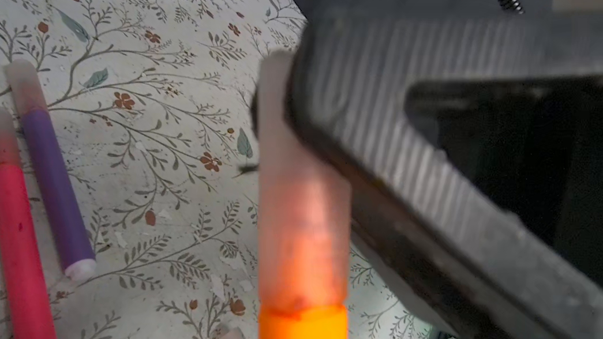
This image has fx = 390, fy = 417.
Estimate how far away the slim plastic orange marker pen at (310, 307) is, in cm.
6.1
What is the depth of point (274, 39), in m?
0.504
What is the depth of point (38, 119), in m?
0.223
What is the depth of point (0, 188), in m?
0.193
